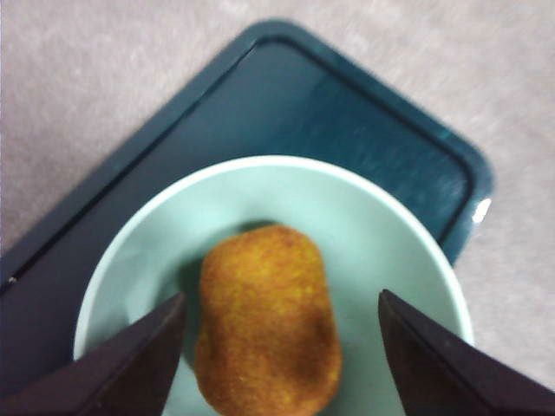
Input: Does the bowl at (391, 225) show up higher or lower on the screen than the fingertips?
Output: Higher.
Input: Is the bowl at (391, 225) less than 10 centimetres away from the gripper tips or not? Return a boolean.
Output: True
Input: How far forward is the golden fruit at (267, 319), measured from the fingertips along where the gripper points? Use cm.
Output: About 0.9 centimetres.
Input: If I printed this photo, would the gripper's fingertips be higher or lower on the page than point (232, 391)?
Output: Higher.
